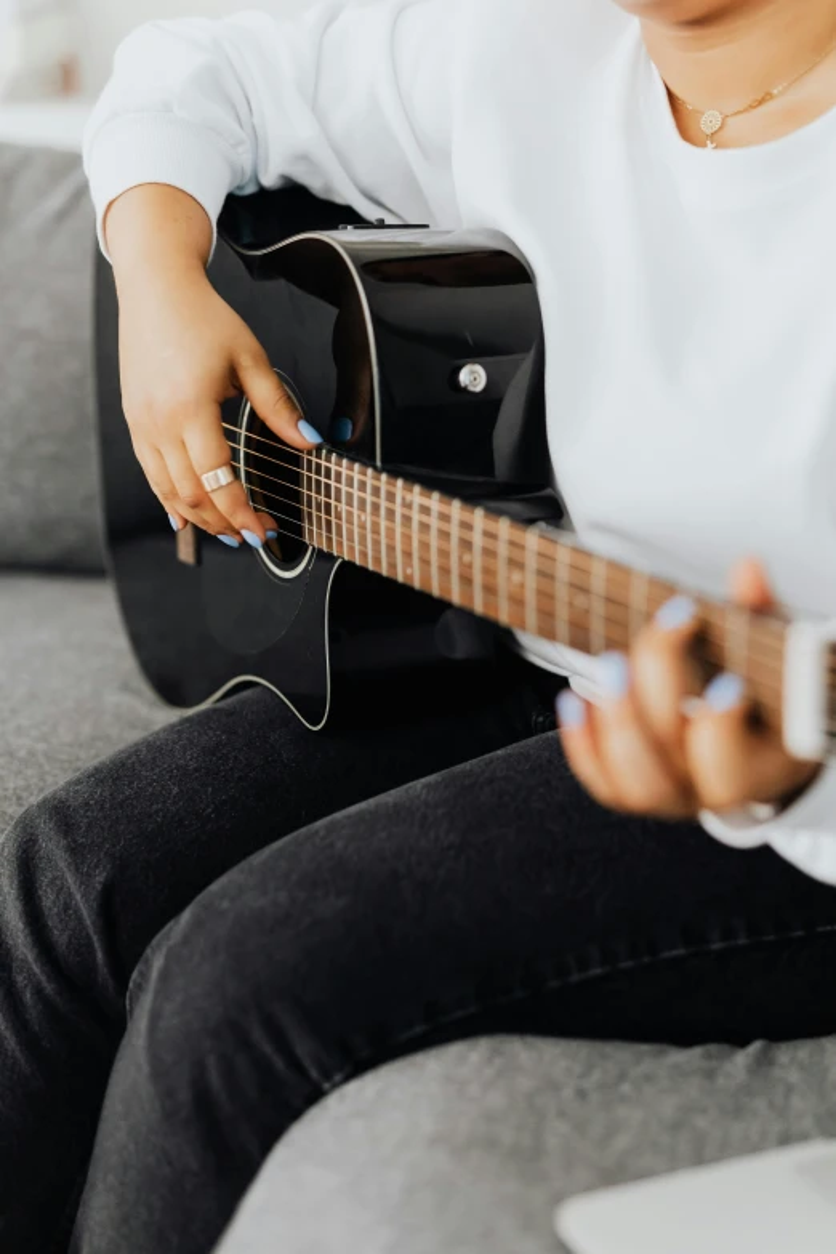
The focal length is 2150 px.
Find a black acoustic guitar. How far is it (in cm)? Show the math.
Location: (393, 489)
Opposite edges: (98, 316), (835, 732)
Apparent size = sqrt((835 - 98)^2 + (732 - 316)^2) = 846 px
Real size: about 69.7 cm
Distance from the camera = focal length * real size / apparent size = 2150 * 69.7 / 846 = 177.1 cm
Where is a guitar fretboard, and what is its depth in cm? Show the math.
Location: (518, 570)
Opposite edges: (301, 489), (835, 710)
Apparent size = sqrt((835 - 301)^2 + (710 - 489)^2) = 578 px
Real size: about 41.0 cm
Distance from the camera = focal length * real size / apparent size = 2150 * 41.0 / 578 = 152.5 cm
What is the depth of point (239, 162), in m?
2.02
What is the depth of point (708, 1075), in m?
1.55
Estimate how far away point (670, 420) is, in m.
1.64
